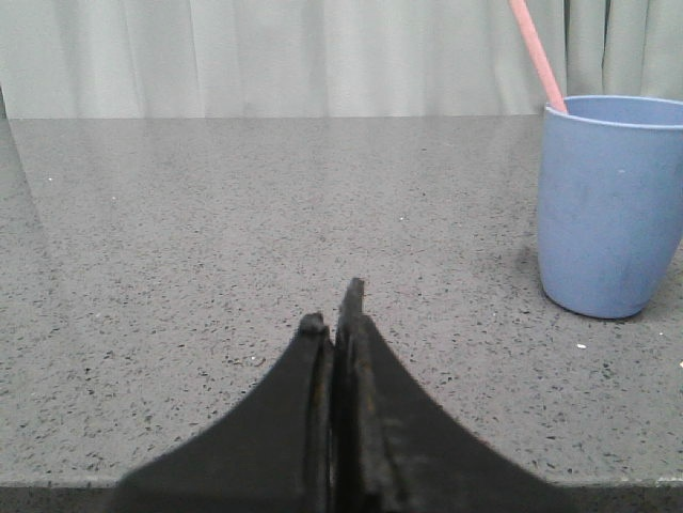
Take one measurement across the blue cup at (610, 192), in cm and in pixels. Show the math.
Physical size ≈ 12.1 cm
Endpoints: (610, 96), (610, 317)
Apparent size = 317 - 96 = 221 px
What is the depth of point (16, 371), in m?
0.25
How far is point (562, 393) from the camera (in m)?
0.23
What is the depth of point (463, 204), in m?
0.44
